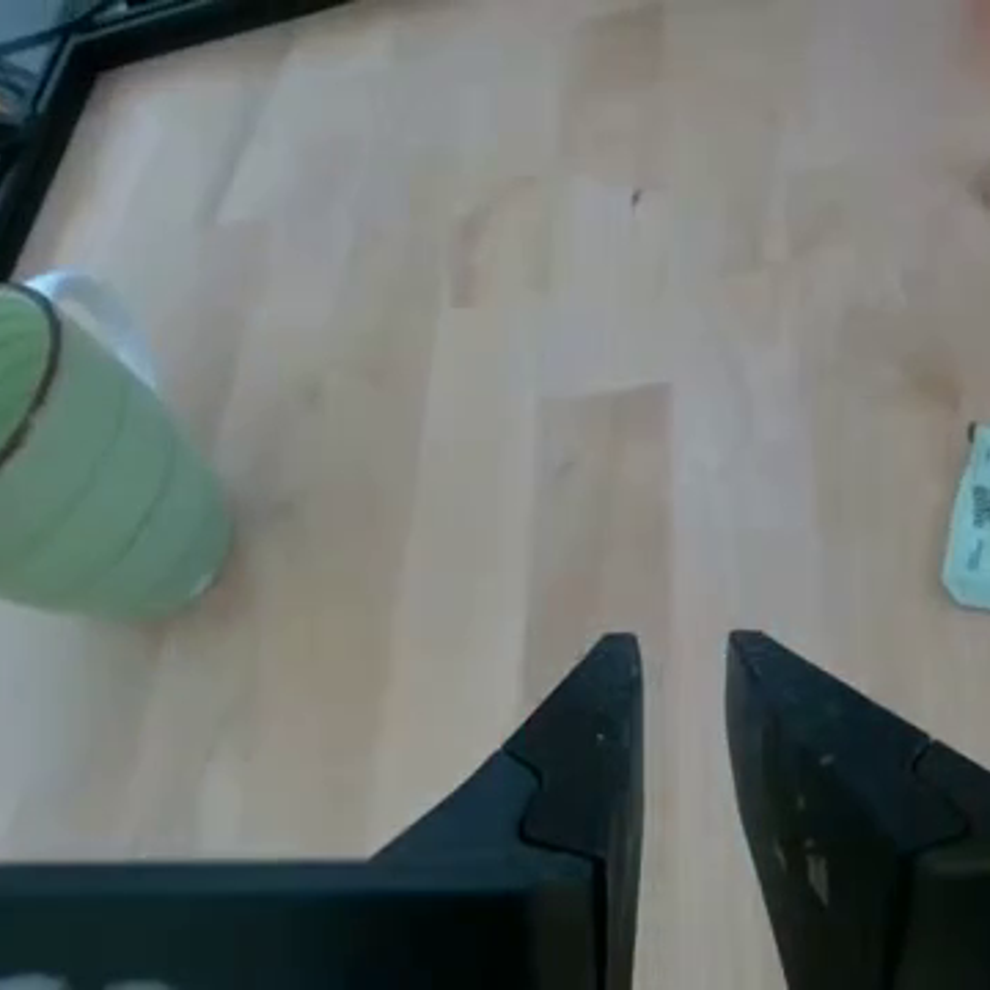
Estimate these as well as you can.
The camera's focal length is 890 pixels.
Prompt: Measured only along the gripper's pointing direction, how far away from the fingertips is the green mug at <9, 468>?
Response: 12.8 centimeters

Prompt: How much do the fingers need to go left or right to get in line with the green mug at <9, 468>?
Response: 16.7 centimeters to the left

